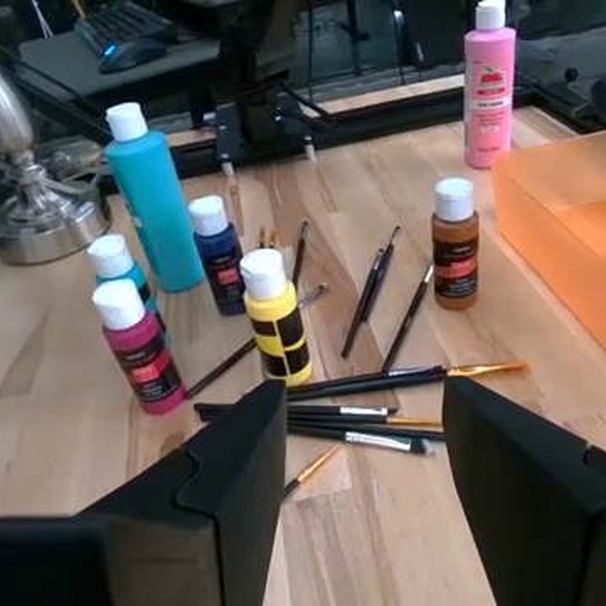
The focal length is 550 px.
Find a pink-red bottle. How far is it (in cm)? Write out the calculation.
Pixel: (492, 39)
Edge pixels: (465, 84), (512, 84)
Size in pixels = 512 - 465 = 47 px
Physical size: about 4.7 cm
Depth = focal length * physical size / size in pixels = 550 * 4.7 / 47 = 55.0 cm
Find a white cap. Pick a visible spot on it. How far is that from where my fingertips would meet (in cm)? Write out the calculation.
Where the fingertips would meet: pixel (376, 396), depth: about 10.9 cm
White cap: pixel (118, 303), depth: about 33.3 cm
Forward = object depth - fingertip depth = 33.3 - 10.9 = 22.4 cm
Right of the fingertips: about -13.6 cm
Down from the fingertips: about -1.8 cm
Total distance = sqrt(forward^2 + right^2 + down^2) = sqrt(22.4^2 + (-13.6)^2 + (-1.8)^2) = 26.3 cm
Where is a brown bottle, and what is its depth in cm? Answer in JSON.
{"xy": [455, 219], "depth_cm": 38.2}
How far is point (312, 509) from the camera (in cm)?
31.0
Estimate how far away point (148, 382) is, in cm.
36.7
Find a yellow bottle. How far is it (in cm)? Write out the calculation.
Pixel: (268, 287)
Edge pixels: (251, 323), (298, 312)
Size in pixels = sqrt((298 - 251)^2 + (323 - 312)^2) = 48 px
Physical size: about 3.2 cm
Depth = focal length * physical size / size in pixels = 550 * 3.2 / 48 = 36.7 cm
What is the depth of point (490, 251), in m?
0.481
